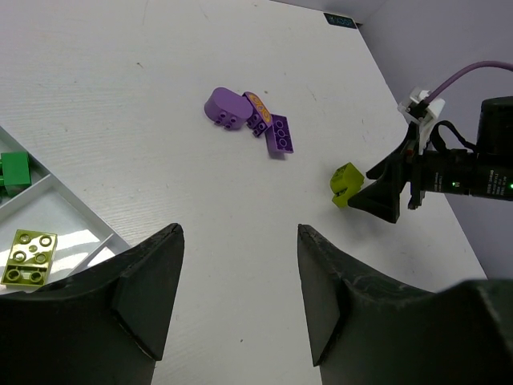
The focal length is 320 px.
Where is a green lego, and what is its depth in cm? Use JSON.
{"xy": [346, 182], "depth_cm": 50.4}
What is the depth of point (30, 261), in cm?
27.3
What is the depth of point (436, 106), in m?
0.385
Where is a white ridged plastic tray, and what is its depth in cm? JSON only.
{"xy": [46, 208], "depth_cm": 30.9}
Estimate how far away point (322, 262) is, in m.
0.095
